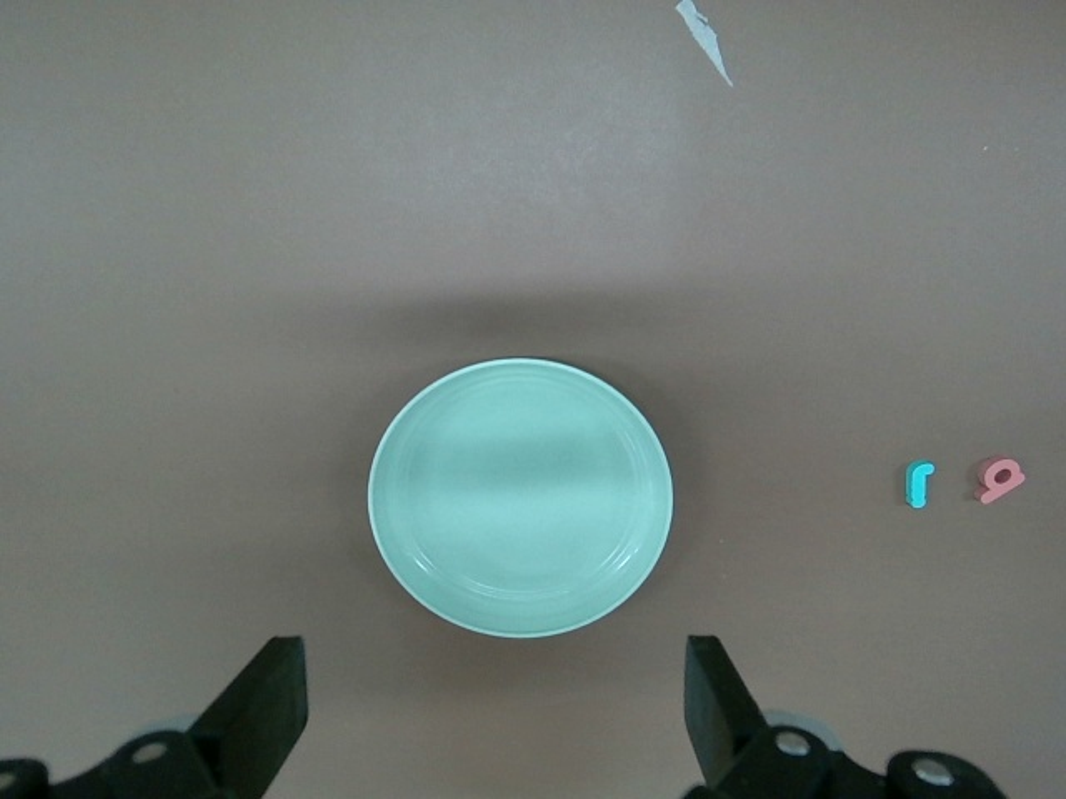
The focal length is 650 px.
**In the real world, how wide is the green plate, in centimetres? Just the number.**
19.7

